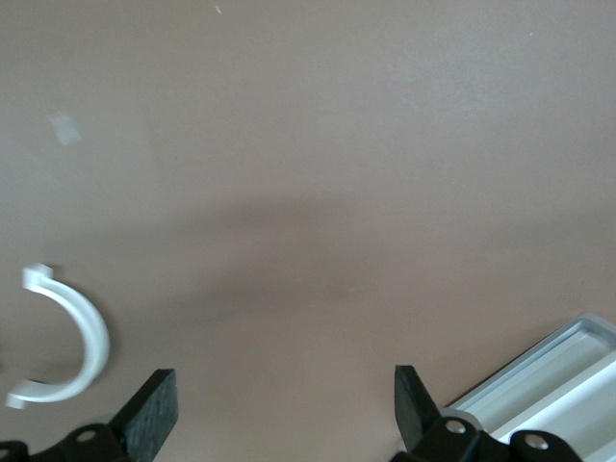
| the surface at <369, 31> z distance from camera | 38.3 centimetres |
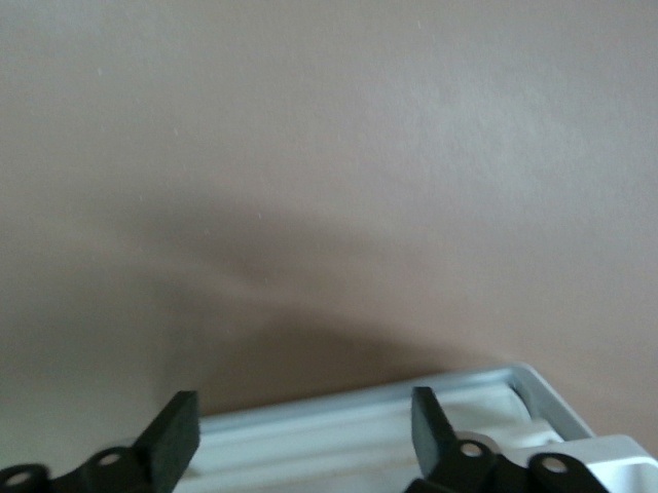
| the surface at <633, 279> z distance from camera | 25.6 centimetres |
